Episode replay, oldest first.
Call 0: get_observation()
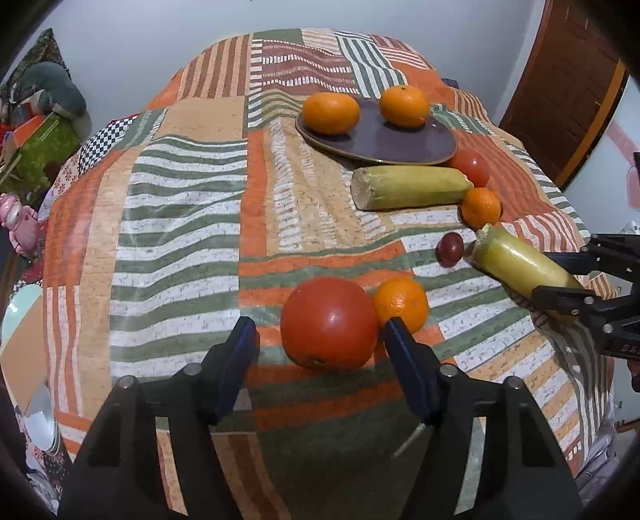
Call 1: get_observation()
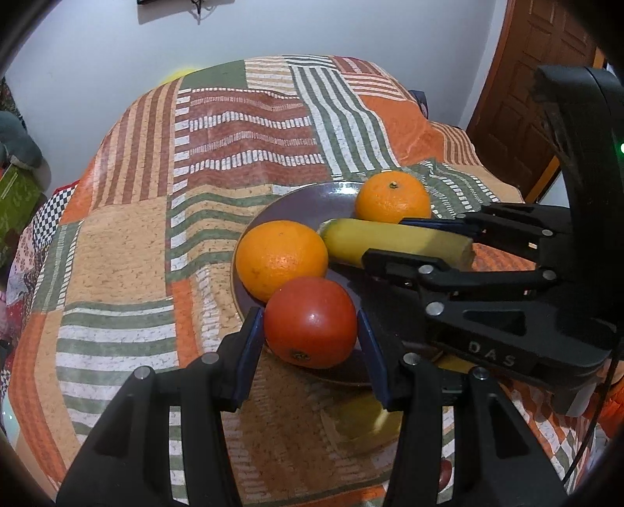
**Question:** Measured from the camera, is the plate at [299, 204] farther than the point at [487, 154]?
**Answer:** Nope

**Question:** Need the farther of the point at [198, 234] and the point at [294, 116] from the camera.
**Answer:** The point at [294, 116]

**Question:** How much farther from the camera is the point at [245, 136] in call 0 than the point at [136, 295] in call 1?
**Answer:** 9.3 cm

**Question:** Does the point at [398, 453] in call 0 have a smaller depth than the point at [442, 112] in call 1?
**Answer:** Yep

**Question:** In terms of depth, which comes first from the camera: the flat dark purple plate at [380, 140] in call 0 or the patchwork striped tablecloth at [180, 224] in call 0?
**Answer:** The patchwork striped tablecloth

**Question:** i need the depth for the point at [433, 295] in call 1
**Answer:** 9.2 cm

